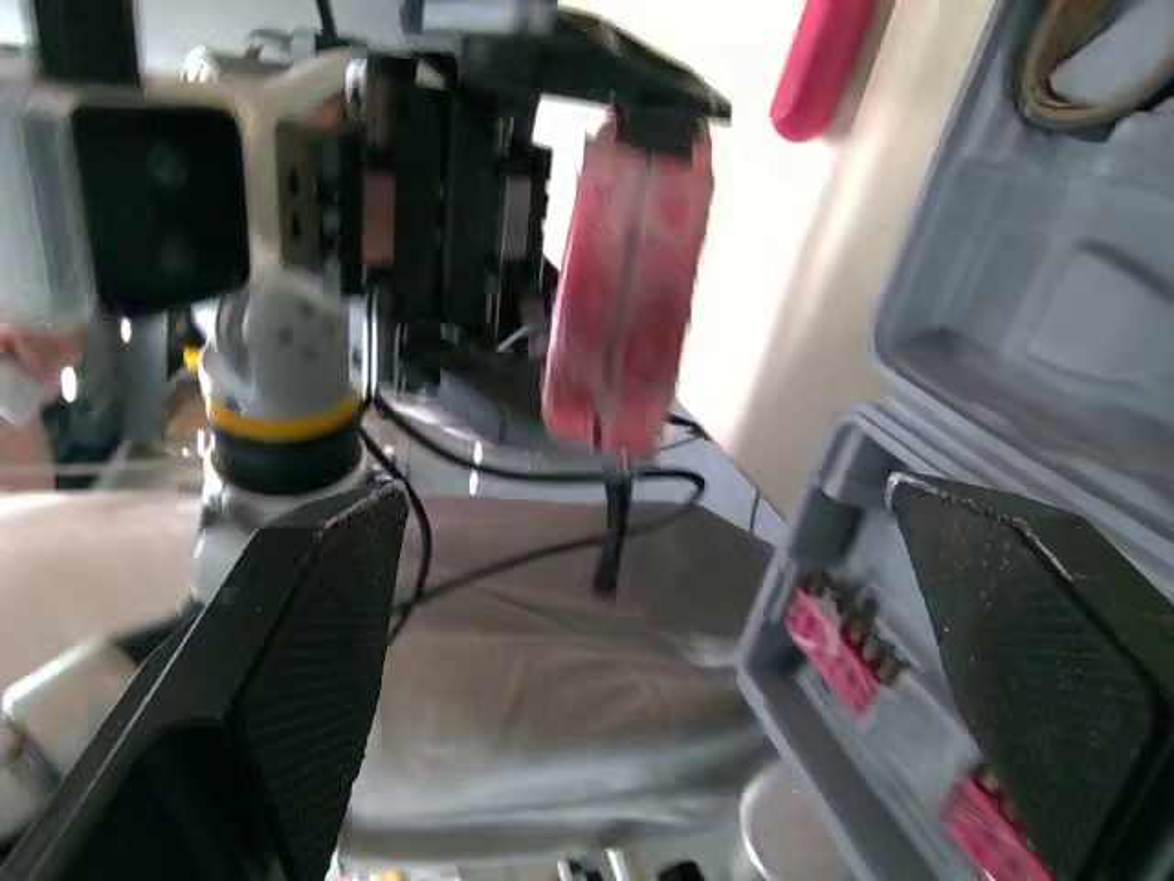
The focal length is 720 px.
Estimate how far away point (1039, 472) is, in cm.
16.3
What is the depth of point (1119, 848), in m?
0.061
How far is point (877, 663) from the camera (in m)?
0.213
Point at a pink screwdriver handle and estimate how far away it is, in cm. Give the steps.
Pixel: (828, 66)
Endpoints: (787, 55), (851, 77)
Size in the image = sqrt((851 - 787)**2 + (77 - 55)**2) = 68 px
Actual size ~ 2.5 cm
Distance from the camera = focal length * actual size / size in the image = 720 * 2.5 / 68 = 26.5 cm
